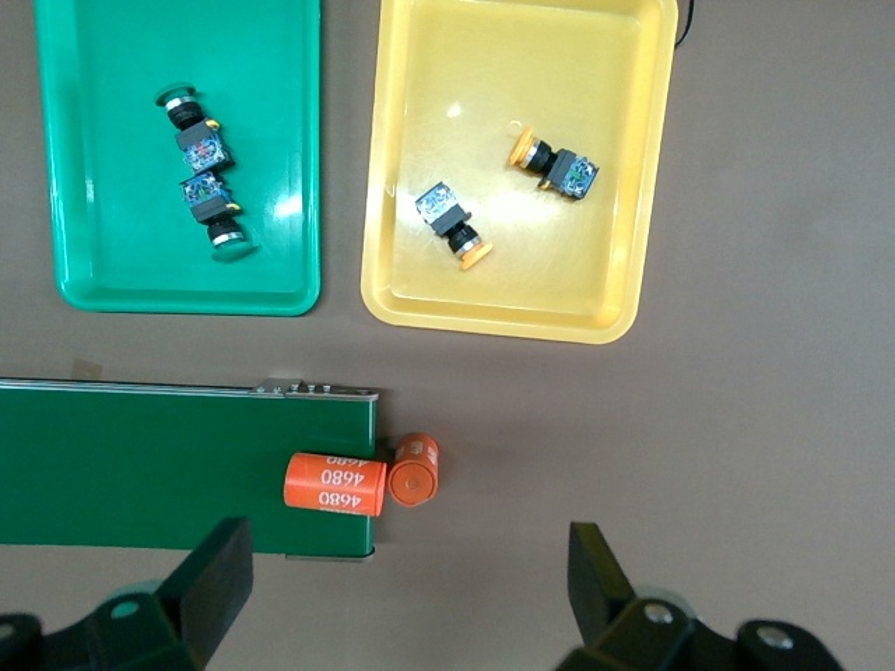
Question: Give me the range from the camera to the orange cylinder at pixel (322, 482).
Answer: 45.9 centimeters.

Question: Tell me if the orange cylinder at pixel (322, 482) is further right than the fingers. Answer yes or no.
Answer: no

